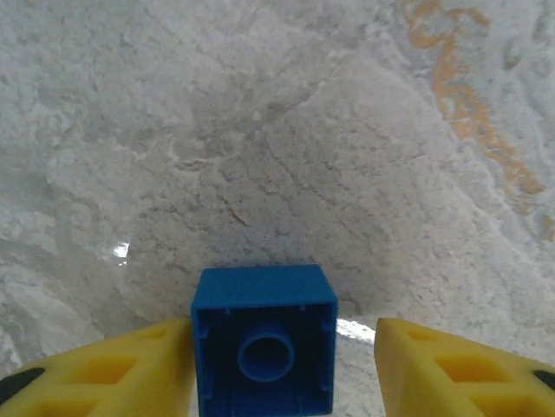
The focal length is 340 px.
From this vantage point, how far off is point [452, 258] (mm)? Just the number.
100

How far is point [285, 128] from where the picture was taken (mm)? Just the number.
87

What's the as-the-crow-flies distance from point [452, 258] to point [33, 144] (mm)? Just the number.
117

How far does the camera sit from point [205, 73] (mm)? Just the number.
82

Could you estimate how far point [201, 359] is from the camera (mm)? Just the number.
75

